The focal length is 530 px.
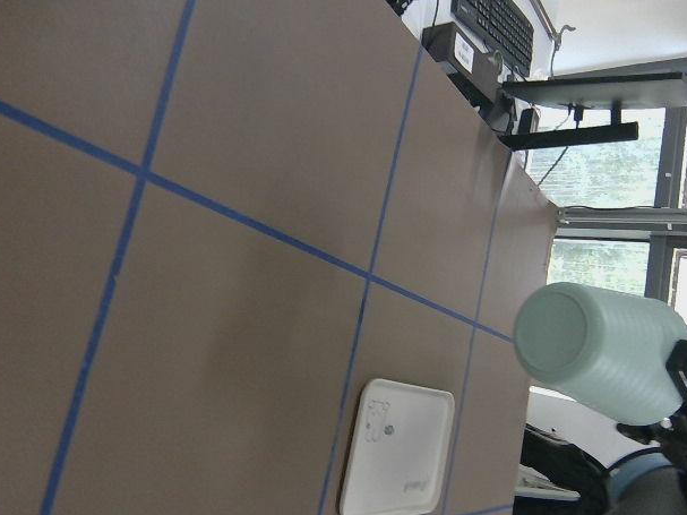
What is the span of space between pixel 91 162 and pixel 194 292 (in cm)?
17.0

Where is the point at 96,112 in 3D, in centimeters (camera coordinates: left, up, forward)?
(22.6, 13.3, 48.3)

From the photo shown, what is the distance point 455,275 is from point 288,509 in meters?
0.54

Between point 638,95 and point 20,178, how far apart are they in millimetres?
1084

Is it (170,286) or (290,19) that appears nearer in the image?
(170,286)

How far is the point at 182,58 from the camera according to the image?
0.55m

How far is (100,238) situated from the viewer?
0.49m

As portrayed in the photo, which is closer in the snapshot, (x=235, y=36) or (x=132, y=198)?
(x=132, y=198)

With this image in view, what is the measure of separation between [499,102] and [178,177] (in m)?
0.94

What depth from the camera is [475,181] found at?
3.527ft

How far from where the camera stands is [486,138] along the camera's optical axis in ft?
3.60

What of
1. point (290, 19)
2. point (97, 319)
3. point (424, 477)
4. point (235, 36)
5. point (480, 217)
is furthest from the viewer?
point (480, 217)

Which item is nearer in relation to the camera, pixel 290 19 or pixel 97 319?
pixel 97 319

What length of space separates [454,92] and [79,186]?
719 millimetres

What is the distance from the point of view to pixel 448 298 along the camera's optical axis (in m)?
1.02

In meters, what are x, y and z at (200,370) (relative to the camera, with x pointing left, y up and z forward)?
(0.160, -0.127, 0.588)

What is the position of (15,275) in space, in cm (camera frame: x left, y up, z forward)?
(27.5, -1.5, 44.0)

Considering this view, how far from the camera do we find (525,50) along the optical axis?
1.45m

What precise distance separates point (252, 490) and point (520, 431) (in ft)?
3.03

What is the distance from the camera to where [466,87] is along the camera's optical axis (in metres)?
1.14

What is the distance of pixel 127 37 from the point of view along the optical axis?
0.50m

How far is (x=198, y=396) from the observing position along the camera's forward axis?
0.59 m

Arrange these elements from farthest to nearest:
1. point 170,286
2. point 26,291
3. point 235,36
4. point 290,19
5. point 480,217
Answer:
point 480,217
point 290,19
point 235,36
point 170,286
point 26,291
